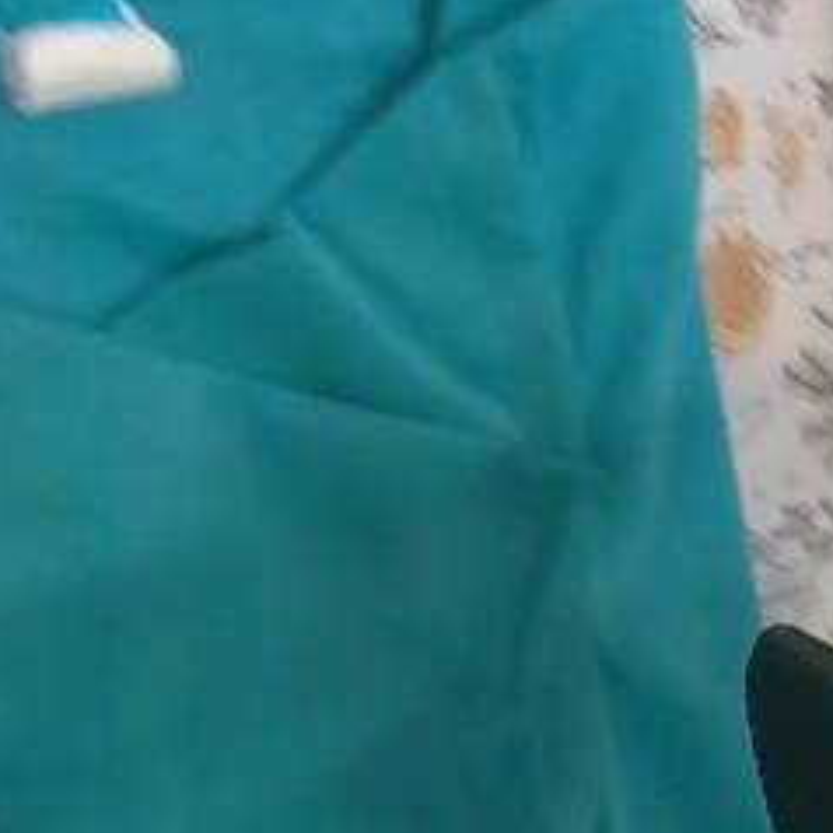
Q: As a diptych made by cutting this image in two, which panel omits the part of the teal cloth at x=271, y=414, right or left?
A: right
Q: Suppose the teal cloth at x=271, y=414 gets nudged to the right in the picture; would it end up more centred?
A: yes
